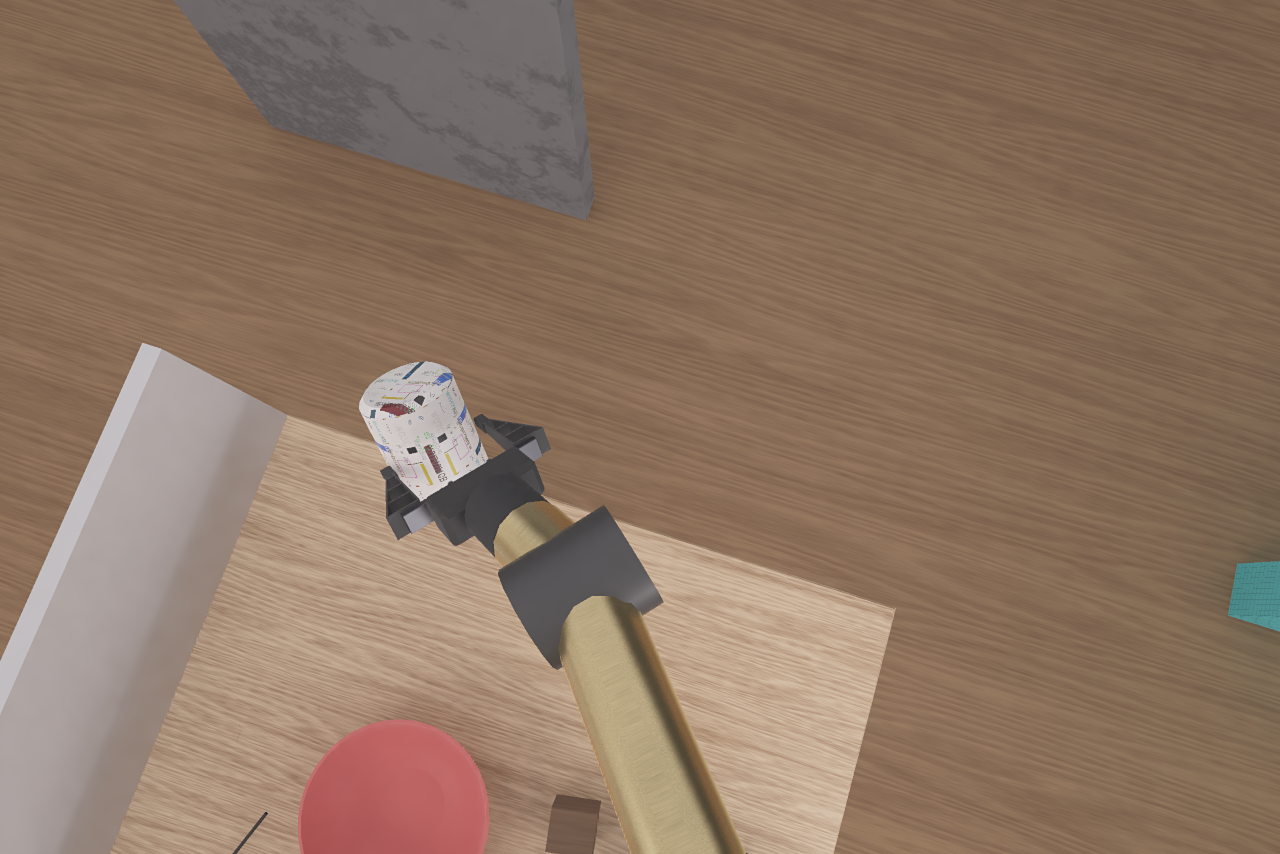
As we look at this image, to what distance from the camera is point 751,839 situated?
35.40 inches

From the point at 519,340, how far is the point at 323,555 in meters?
1.073

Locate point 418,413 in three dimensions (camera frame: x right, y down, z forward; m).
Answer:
(-0.176, -0.011, 0.689)

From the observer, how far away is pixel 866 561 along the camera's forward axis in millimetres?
1876

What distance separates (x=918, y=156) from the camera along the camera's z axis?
2061 millimetres

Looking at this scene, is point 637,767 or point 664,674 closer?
point 637,767

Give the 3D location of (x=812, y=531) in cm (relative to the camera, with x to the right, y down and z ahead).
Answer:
(37.5, 22.7, 188.8)

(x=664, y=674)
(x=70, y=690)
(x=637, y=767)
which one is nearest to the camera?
(x=637, y=767)

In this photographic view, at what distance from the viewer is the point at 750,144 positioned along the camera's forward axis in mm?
2066

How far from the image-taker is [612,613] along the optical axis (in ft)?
1.691

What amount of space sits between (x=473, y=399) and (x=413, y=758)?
1.121 metres

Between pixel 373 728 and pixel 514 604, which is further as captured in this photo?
pixel 373 728

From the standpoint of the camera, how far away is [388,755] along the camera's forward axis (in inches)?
35.65

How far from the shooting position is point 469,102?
1.656m

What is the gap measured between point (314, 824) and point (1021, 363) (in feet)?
5.596

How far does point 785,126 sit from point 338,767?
1.728m

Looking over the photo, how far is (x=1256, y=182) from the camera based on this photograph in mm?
2051

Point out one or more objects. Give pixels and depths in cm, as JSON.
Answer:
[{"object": "block", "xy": [573, 825], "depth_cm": 84.8}, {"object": "jar", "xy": [422, 426], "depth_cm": 69.6}]
